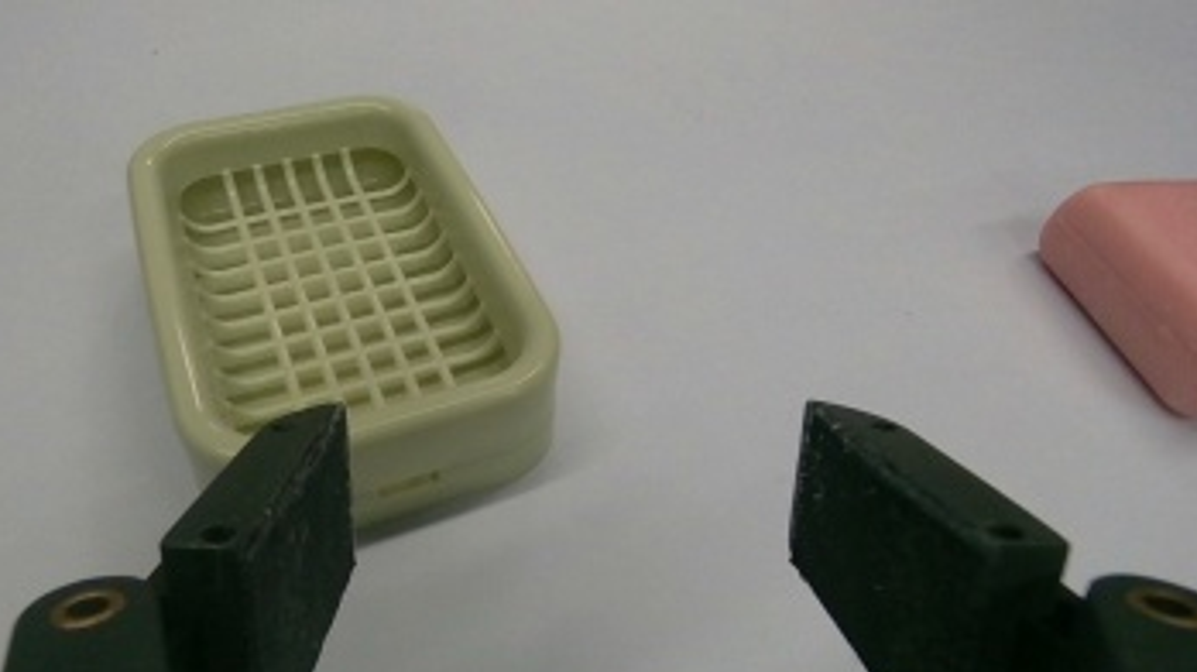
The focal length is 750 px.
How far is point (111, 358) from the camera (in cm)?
19.6
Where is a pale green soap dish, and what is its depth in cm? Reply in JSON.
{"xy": [344, 293], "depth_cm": 19.9}
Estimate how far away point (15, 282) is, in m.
0.211
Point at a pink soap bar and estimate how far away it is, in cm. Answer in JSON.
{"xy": [1130, 245], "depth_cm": 21.2}
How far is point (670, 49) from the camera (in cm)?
31.4
